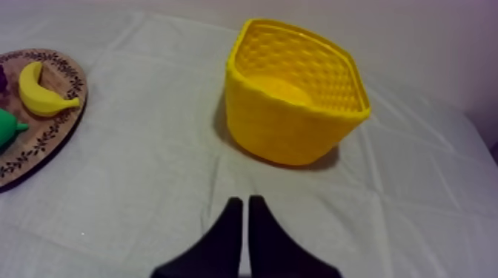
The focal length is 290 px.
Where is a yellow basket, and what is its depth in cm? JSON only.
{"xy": [298, 104], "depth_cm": 27.9}
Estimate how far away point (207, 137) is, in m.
0.362
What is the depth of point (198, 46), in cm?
51.3
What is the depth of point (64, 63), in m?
0.374
